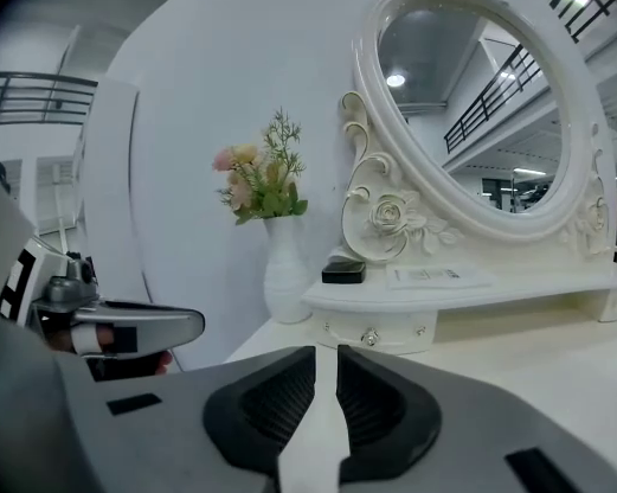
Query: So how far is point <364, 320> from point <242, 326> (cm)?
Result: roughly 45.6 cm
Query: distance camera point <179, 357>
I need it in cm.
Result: Depth: 81.6 cm.
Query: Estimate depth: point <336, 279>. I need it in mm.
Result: 259 mm.
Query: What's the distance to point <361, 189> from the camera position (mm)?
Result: Looks like 289 mm.
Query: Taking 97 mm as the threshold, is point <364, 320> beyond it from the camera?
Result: Yep
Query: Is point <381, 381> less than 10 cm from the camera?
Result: Yep
